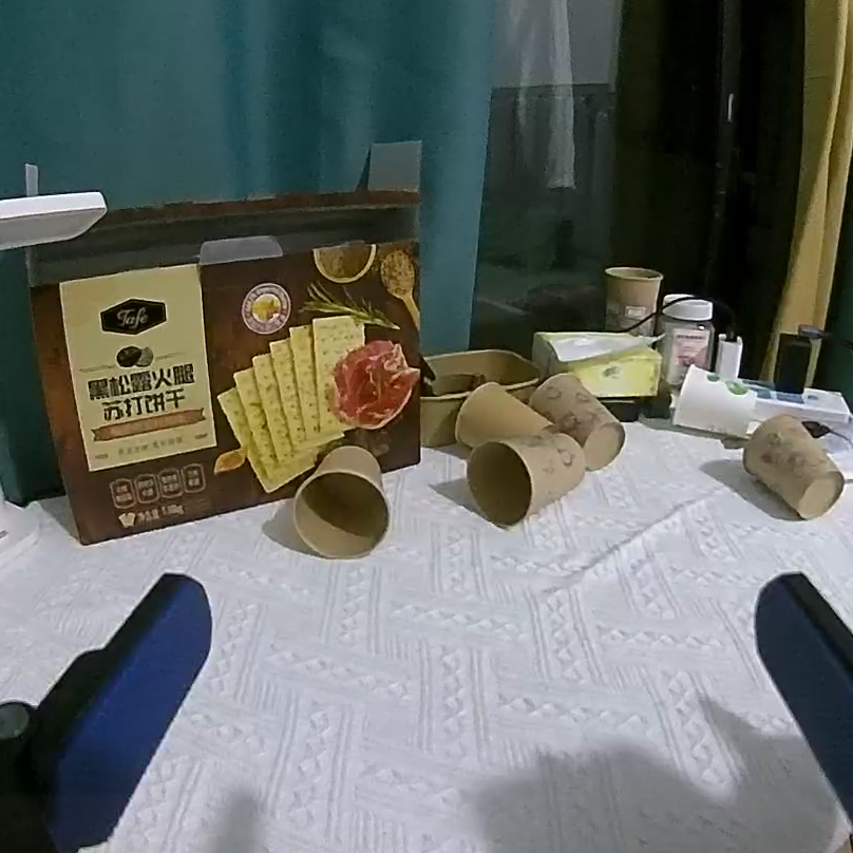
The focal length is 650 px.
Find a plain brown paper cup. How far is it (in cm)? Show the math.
Location: (514, 478)
Edges: (474, 498), (573, 440)
Apparent span = √((573 - 474)² + (498 - 440)²) = 115 px
Actual span ≈ 10.0 cm
Distance = focal length · actual span / apparent span = 650 · 10.0 / 115 = 56.5 cm
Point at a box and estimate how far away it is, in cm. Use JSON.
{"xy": [209, 344], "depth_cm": 48.4}
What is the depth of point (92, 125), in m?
0.459
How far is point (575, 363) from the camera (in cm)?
69.5
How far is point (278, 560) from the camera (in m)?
0.477
